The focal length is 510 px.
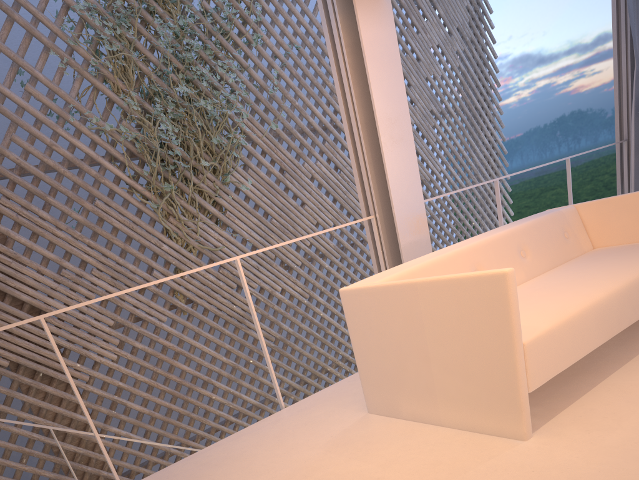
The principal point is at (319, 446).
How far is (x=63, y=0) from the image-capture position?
2.35 m

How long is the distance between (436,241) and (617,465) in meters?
3.95

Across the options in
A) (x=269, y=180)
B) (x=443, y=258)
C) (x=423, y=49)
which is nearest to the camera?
(x=443, y=258)

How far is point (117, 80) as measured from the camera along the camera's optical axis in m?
2.53

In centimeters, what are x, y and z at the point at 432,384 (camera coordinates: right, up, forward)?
(26, 15, 120)

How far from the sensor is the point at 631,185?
2.68 metres

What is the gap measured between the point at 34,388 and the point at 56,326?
1.06ft

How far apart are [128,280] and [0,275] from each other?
0.59m

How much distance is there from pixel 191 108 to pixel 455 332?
8.38ft

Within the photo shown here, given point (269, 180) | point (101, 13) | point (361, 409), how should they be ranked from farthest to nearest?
point (269, 180) > point (101, 13) > point (361, 409)

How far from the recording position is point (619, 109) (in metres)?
2.66

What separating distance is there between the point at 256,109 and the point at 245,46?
315mm

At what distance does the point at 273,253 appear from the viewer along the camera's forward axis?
330 cm

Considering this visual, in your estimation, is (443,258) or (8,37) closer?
(443,258)

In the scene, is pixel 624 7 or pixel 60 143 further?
pixel 60 143

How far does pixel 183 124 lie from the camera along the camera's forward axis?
110 inches

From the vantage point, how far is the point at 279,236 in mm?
3313

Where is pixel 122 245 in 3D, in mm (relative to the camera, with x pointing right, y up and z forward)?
(-1015, 1037, 2646)

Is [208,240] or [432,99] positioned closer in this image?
[208,240]

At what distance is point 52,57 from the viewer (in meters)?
3.53

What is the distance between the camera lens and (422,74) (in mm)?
4030

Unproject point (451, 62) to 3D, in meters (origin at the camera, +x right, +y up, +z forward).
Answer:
(1.09, 3.17, 4.25)

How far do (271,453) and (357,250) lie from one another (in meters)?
4.52
